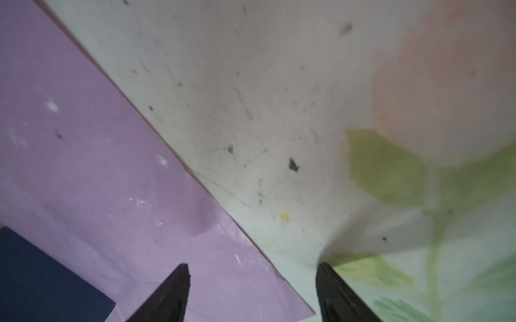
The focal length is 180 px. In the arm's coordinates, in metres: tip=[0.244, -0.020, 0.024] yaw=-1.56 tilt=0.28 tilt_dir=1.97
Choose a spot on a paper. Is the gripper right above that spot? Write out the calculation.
Paper: pixel (97, 167)
Where the gripper would land: (257, 252)
Error right in the picture ≈ -0.090 m
Error up in the picture ≈ 0.042 m
Picture right, in the arm's axes = (cos(yaw), sin(yaw)) = (cos(-1.56), sin(-1.56)) = (0.011, -1.000)
Picture up, in the arm's axes = (-sin(yaw), cos(yaw)) = (1.000, 0.011)
Move = error right × picture right + error up × picture up = -0.090 × (0.011, -1.000) + 0.042 × (1.000, 0.011) = (0.041, 0.090) m
New position = tip + move = (0.244, -0.020) + (0.041, 0.090) = (0.285, 0.070) m
Distance to move = √(0.041² + 0.090²) = 0.099 m
Lined up (within 0.02 m)? 0.099 ≥ 0.02, so no
